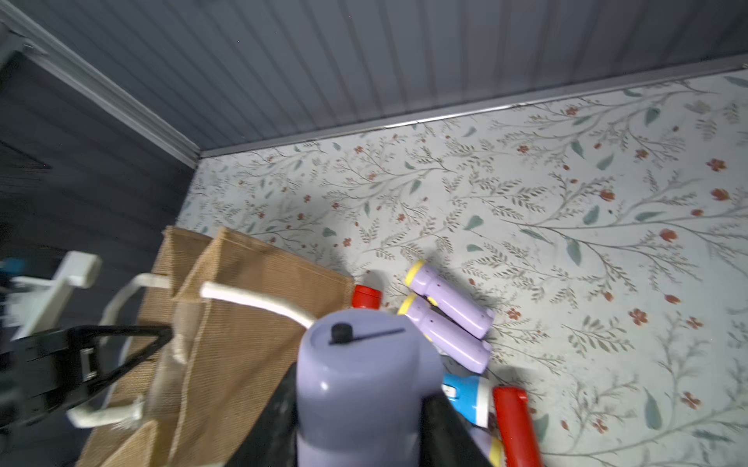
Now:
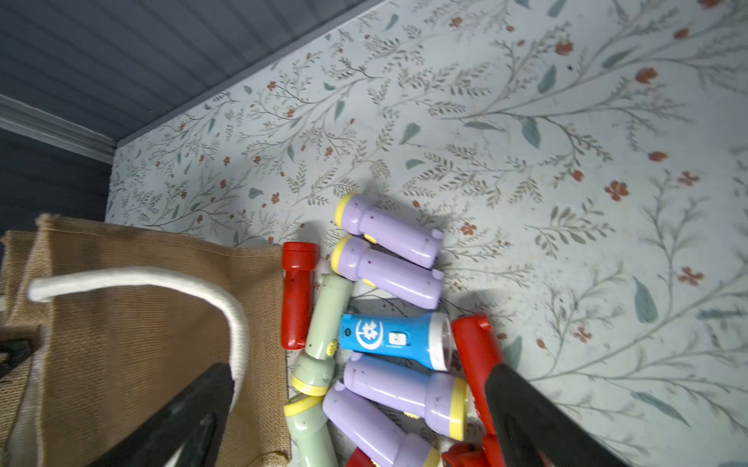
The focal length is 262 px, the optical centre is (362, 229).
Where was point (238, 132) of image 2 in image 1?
[322, 178]
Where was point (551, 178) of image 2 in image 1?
[586, 292]
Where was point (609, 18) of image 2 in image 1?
[643, 184]
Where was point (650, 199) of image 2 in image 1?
[663, 330]
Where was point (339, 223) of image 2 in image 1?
[409, 281]
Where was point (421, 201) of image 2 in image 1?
[476, 280]
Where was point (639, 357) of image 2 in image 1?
[645, 456]
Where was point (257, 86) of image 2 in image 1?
[345, 146]
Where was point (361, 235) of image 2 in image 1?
[425, 296]
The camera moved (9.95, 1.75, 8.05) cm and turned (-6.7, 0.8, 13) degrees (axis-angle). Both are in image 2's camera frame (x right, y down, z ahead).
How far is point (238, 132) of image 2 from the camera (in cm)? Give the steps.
Match in image 1: (322, 178)
Lens distortion: small
With the camera's turn undone = (322, 178) rotated by (6.7, -0.8, -13) degrees = (303, 157)
Parallax in x = 303 - 238 = 65 px
Pixels from centre = 303 - 362 = -59 px
Depth = (focal length * move right - pixels from centre * move ahead) / parallax = (262 * 9.95 - (-59) * 8.05) / 65 = (2606.9 - (-474.95)) / 65 = 3081.85 / 65 = 47.4 cm
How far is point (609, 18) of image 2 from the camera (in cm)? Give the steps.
Match in image 1: (643, 184)
Lens distortion: small, but non-square pixels can throw off triangulation
Depth by eye: about 26.5 cm
